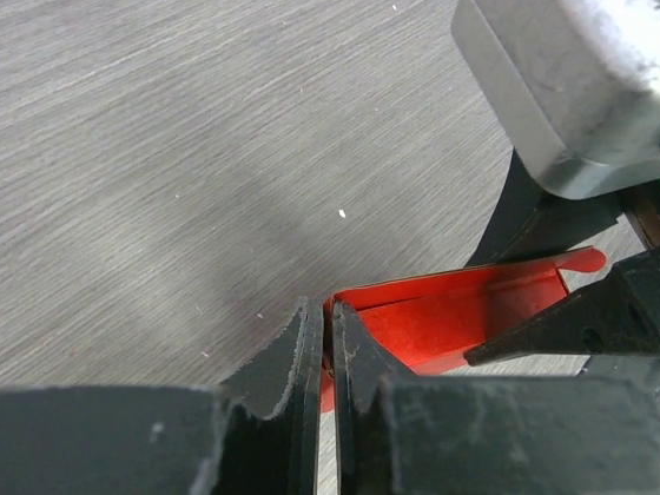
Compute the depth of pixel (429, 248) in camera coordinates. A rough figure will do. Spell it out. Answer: Thirty centimetres
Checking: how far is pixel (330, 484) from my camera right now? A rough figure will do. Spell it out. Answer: Twenty-four centimetres
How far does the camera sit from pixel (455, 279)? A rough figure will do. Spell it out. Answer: Eighteen centimetres
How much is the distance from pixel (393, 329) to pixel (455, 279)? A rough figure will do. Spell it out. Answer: Three centimetres
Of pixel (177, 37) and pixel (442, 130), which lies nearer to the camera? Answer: Pixel (177, 37)
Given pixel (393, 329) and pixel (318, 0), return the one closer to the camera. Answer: Pixel (393, 329)
